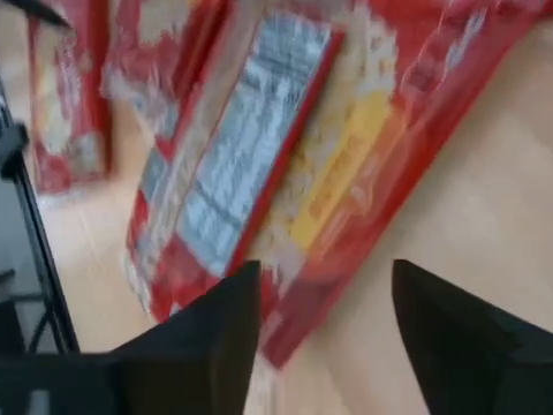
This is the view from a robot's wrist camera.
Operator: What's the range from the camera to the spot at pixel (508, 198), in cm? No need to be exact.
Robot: 12 cm
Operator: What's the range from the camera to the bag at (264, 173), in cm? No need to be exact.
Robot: 15 cm
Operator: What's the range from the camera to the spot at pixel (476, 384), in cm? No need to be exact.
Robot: 6 cm
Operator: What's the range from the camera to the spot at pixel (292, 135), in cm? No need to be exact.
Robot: 15 cm
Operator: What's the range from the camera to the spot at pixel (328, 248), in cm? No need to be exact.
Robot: 14 cm
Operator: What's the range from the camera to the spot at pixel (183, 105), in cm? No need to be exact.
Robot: 19 cm
